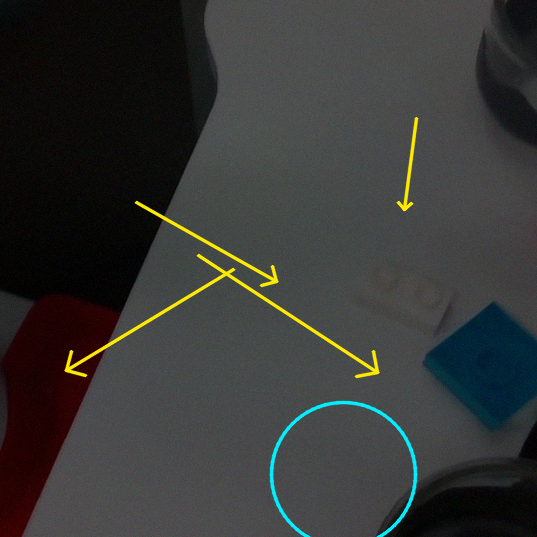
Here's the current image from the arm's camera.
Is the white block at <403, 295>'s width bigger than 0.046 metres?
no

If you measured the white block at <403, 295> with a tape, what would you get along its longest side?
I'd put the white block at <403, 295> at 0.032 metres.

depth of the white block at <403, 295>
0.272 metres, roughly.

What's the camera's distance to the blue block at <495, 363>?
Estimated at 0.253 metres.

